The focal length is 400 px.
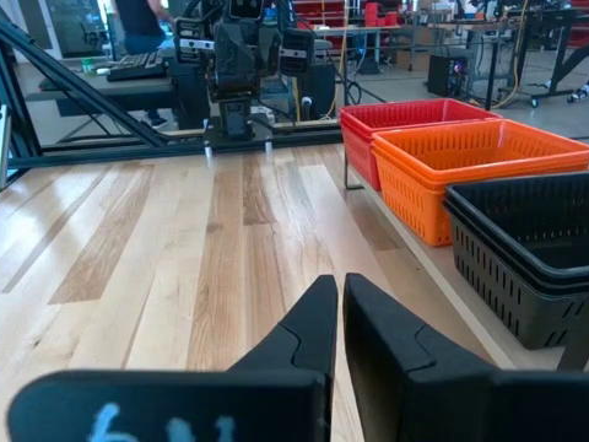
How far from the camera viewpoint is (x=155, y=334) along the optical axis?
0.332 metres

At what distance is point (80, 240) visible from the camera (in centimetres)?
48.4

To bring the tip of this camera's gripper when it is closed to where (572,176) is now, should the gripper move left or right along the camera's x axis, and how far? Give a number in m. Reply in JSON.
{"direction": "right", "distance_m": 0.202}

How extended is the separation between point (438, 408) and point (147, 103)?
129.7 cm

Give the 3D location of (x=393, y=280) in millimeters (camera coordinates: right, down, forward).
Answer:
(96, 58, 384)

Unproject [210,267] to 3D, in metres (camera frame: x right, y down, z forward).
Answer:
(-0.089, 0.049, 0.421)

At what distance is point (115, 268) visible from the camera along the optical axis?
16.75 inches

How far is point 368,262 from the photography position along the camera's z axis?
41.5cm

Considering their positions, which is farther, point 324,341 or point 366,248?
point 366,248

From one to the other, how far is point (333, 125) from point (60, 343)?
0.664 metres

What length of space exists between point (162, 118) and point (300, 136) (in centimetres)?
63.3

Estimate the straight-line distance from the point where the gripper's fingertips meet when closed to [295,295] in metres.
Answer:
0.268

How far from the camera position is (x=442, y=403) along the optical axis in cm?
4.7

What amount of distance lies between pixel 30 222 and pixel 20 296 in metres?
0.188

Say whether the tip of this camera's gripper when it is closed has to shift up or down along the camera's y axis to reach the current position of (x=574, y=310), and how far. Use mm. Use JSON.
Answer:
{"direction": "down", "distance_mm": 33}

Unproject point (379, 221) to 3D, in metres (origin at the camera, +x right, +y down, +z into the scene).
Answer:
(0.107, 0.001, 0.496)

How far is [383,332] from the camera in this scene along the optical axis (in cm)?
7.0

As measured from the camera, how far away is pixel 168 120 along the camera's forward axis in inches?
48.94

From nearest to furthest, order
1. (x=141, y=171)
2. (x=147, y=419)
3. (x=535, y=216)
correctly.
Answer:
(x=147, y=419)
(x=535, y=216)
(x=141, y=171)

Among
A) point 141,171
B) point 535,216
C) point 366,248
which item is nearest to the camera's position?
point 535,216

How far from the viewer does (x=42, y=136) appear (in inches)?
33.22

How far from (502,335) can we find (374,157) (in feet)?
0.721

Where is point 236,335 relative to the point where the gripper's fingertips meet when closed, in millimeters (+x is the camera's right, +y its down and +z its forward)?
(-60, 76, 217)

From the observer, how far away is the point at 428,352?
2.46 inches

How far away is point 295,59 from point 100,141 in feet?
1.534

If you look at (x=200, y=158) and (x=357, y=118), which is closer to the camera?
(x=357, y=118)
